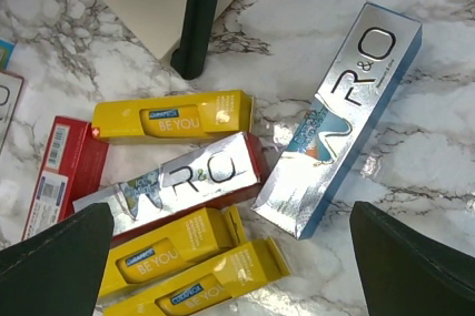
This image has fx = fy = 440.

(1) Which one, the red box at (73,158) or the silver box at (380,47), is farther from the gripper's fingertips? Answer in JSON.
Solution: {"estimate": "red box"}
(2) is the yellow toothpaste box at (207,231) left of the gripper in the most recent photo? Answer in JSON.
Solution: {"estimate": true}
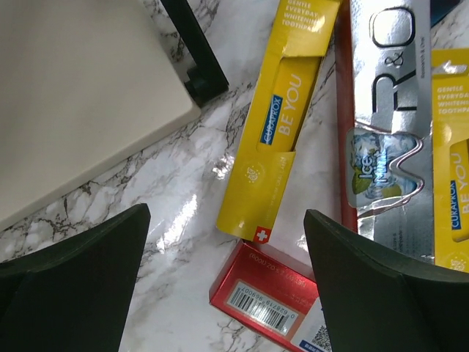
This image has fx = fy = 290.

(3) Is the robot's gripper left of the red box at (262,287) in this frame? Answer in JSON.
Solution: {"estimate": true}
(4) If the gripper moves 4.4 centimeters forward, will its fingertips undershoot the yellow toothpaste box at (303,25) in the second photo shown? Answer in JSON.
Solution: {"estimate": true}
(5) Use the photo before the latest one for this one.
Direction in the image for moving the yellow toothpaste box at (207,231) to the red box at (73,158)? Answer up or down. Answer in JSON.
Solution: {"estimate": "up"}
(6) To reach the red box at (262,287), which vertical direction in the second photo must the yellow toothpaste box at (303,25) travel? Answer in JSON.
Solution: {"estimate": "down"}
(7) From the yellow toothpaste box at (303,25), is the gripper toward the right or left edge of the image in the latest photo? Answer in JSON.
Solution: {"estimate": "left"}
